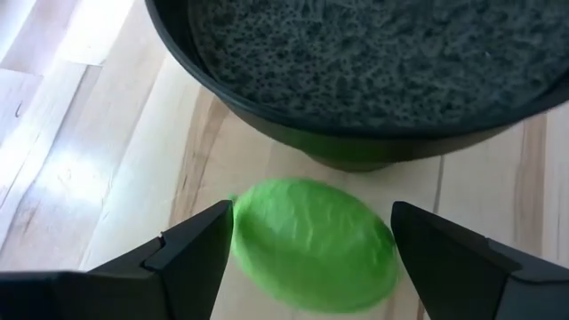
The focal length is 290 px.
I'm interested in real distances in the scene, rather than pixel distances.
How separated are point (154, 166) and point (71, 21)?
0.327 feet

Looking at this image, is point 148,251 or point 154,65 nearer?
point 148,251

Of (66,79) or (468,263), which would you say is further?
(66,79)

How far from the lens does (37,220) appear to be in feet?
0.457

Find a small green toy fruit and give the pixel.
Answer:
[310, 244]

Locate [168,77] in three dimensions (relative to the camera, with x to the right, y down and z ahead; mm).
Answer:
(-64, -46, 155)

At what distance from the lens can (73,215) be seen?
0.138 m

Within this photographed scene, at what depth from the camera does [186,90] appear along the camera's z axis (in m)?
0.154

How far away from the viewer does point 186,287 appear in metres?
0.069

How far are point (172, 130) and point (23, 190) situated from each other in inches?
3.14

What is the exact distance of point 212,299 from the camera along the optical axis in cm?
8.6

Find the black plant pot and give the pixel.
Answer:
[373, 72]

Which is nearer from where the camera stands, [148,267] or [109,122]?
[148,267]

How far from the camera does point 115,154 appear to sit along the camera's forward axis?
14.4 centimetres

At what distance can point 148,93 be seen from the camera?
0.501 feet

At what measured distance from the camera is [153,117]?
0.492 ft

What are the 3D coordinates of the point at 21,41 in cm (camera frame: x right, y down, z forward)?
(-15.0, -6.9, 16.1)

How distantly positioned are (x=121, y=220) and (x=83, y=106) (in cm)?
6.6

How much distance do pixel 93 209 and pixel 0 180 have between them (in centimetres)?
5.6
